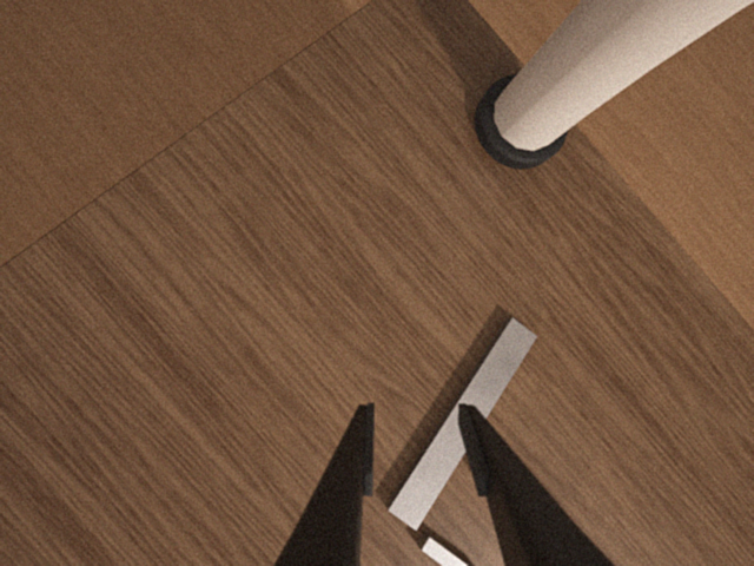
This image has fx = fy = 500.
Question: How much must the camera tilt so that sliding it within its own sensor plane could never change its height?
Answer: 13 deg

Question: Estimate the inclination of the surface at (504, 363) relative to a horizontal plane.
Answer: 0 deg

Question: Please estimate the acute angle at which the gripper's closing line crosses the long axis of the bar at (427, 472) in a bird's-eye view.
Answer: 54 deg

